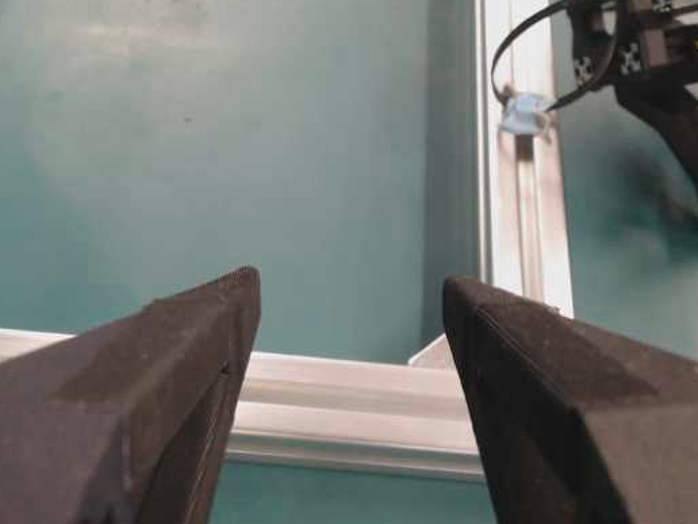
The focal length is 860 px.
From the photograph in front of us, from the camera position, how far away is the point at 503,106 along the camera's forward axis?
1.189 ft

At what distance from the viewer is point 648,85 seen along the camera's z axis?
13.64 inches

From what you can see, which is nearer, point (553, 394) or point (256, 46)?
point (553, 394)

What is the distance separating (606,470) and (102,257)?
0.937ft

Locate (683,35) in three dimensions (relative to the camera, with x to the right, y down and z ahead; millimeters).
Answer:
(121, -82, 313)

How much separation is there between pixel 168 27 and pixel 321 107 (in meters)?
0.087

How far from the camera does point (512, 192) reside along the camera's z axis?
1.140 ft

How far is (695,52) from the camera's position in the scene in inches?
12.29

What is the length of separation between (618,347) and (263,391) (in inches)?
7.75

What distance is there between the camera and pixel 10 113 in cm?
37.6

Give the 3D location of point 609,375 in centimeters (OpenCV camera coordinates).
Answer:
(3.1, 1.3, 10.1)

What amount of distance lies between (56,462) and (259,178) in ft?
0.952

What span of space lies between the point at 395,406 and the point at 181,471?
0.617 feet

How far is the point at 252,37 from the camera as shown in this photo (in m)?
0.414

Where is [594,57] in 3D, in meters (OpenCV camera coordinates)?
(0.097, -0.080, 0.340)

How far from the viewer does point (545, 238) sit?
330mm

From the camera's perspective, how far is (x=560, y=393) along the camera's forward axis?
100 millimetres

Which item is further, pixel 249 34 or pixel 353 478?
pixel 249 34

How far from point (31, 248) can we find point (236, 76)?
4.89 inches

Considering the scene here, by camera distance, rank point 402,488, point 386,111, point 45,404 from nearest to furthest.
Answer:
point 45,404, point 402,488, point 386,111

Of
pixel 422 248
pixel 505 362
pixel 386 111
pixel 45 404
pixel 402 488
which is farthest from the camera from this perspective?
pixel 386 111

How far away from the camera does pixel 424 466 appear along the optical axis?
0.300m

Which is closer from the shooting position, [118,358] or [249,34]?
[118,358]
